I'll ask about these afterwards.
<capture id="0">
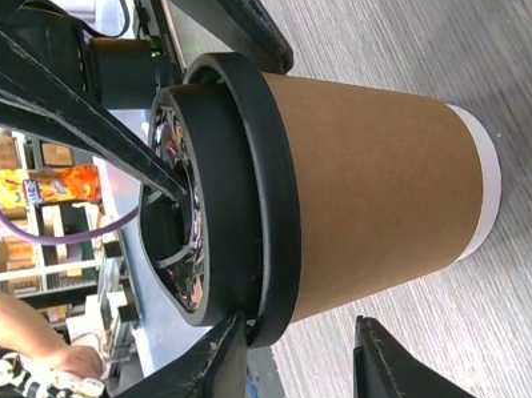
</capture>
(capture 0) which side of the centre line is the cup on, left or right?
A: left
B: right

B: right

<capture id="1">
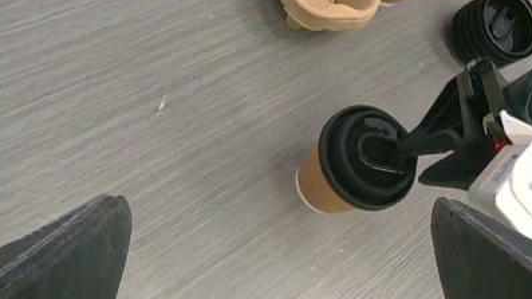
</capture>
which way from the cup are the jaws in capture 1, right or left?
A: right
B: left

B: left

